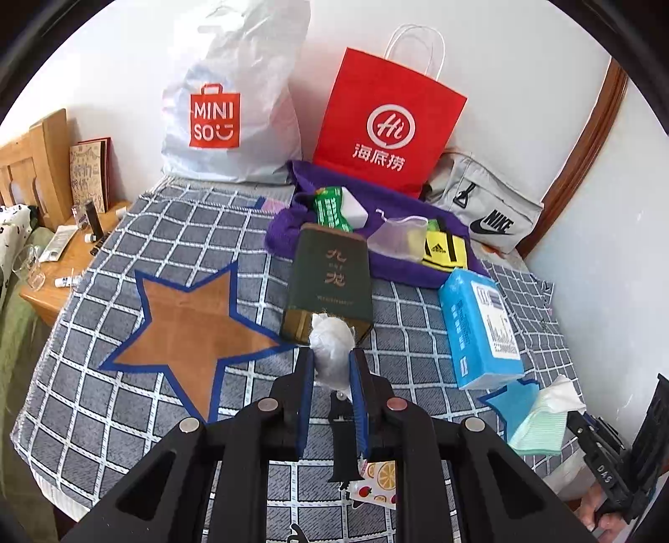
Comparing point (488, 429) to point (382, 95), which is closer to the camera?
point (488, 429)

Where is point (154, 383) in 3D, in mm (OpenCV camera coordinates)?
(-159, 85, 183)

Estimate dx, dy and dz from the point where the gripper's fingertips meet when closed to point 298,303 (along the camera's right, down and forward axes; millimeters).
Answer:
(-26, -24, 84)

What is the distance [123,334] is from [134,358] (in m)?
0.030

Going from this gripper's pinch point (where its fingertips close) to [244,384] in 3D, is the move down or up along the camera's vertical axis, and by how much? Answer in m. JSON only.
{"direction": "down", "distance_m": 0.050}

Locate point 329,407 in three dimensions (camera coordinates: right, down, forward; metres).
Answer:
(-0.001, 0.108, 0.222)

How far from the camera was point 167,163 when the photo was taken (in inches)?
14.03

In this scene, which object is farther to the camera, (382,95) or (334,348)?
(382,95)

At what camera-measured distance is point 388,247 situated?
373 mm

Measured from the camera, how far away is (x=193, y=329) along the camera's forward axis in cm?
22.8

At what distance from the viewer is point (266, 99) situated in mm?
267

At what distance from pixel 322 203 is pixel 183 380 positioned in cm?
30.0

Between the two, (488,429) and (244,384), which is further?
(244,384)

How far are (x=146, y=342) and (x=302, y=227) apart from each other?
0.209 meters

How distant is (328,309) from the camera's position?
0.711 ft

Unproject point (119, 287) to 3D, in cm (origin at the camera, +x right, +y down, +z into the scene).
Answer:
(-23.8, -0.3, 21.8)

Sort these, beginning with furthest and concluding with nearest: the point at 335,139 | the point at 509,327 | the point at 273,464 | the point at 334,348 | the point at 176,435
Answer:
the point at 335,139, the point at 509,327, the point at 273,464, the point at 334,348, the point at 176,435

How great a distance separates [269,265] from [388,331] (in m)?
0.161

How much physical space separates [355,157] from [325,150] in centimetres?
5.6

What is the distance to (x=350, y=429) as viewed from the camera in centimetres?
21.1

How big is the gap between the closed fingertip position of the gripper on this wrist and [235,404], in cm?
12.4

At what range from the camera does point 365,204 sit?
45.5 cm

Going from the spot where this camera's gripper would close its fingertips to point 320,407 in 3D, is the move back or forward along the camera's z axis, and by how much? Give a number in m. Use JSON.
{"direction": "forward", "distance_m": 0.089}

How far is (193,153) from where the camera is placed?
0.326 metres

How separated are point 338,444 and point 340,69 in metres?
0.499

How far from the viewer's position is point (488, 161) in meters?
0.516

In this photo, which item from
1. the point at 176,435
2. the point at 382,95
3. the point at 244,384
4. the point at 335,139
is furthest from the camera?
the point at 335,139
